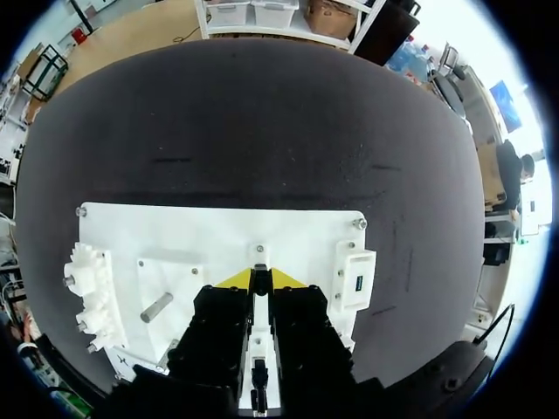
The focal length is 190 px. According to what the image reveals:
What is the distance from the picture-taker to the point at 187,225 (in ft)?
0.444

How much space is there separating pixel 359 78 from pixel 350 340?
299mm

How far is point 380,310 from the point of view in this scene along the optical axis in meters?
0.153

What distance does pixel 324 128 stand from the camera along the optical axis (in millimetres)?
163

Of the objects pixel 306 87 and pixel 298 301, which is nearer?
pixel 298 301

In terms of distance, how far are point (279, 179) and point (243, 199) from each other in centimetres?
3.5

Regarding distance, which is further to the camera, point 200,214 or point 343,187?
point 343,187

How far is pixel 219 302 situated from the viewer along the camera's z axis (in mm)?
76

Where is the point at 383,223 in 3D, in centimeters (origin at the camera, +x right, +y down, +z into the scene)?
(11.6, 1.9, 16.1)

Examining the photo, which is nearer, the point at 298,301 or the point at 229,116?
the point at 298,301

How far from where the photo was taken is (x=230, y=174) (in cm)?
15.0

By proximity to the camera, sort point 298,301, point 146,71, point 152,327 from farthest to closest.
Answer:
point 146,71
point 152,327
point 298,301

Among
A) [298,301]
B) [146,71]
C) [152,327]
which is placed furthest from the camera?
[146,71]

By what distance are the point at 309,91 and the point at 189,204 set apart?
16.3cm

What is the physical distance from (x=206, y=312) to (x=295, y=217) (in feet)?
0.319

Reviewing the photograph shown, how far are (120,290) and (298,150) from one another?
21.7 centimetres

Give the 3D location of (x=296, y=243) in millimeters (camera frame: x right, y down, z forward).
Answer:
(21, 31, 142)

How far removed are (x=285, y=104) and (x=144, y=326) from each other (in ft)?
0.850

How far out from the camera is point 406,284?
159 millimetres

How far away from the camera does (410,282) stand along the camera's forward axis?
16.0 centimetres

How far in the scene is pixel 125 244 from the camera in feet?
0.416

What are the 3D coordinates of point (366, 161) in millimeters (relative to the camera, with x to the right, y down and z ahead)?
(98, -43, 165)

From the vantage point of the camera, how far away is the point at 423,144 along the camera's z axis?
0.591ft
